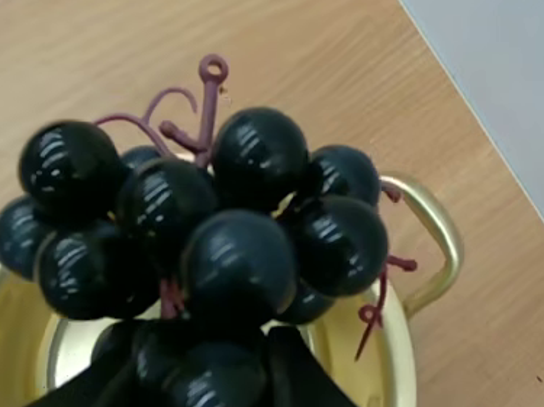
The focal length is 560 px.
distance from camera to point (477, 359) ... 11in.
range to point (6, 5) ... 11in.
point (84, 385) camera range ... 4in.
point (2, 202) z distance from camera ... 10in.
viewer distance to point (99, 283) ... 4in.
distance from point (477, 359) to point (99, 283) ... 9in.
